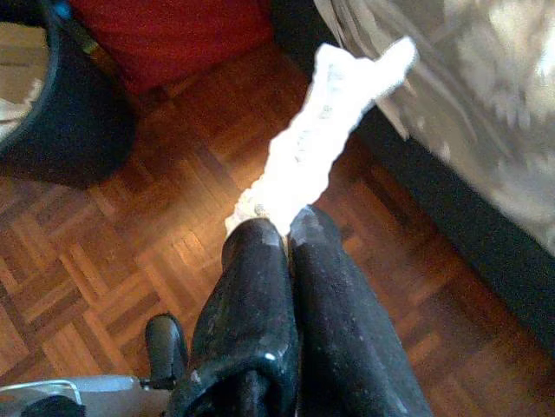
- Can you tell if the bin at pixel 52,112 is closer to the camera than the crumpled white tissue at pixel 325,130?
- no
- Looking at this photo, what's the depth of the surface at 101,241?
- Maybe 68.8 centimeters.
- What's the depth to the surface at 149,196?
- 69.2 centimeters.
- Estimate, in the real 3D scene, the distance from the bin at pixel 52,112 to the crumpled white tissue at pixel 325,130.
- 45.2 centimeters or so.
